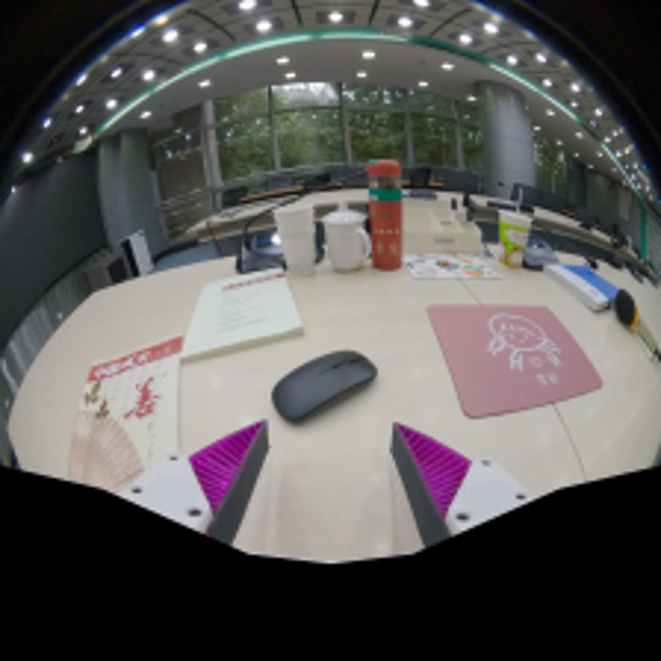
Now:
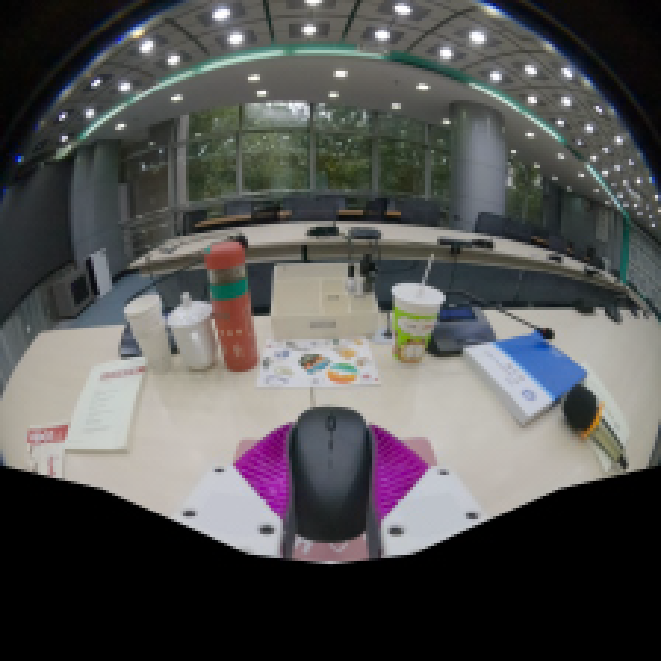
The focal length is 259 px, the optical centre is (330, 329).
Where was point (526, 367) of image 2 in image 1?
[586, 280]
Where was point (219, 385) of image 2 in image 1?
[377, 278]
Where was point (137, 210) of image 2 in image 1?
[167, 195]
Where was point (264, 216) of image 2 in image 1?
[314, 186]
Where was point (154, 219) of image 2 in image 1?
[187, 201]
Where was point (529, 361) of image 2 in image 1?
[586, 278]
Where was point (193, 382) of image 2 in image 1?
[347, 279]
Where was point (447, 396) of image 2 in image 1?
[545, 289]
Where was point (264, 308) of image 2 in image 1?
hidden
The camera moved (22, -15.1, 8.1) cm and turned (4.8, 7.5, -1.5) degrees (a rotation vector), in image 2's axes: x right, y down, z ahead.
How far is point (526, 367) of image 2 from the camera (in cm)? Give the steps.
Match in image 1: (586, 280)
Lens distortion: too large to triangulate
Estimated depth ≈ 40.3 cm
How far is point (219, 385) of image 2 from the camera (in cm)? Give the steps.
Match in image 1: (377, 278)
Lens distortion: too large to triangulate
Estimated depth ≈ 41.4 cm
